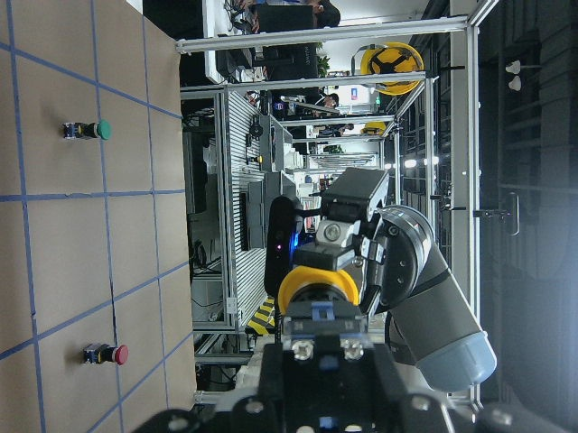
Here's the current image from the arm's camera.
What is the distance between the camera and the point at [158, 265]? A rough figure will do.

47 in

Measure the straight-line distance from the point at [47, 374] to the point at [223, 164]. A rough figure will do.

47 in

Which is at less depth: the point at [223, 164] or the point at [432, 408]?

The point at [432, 408]

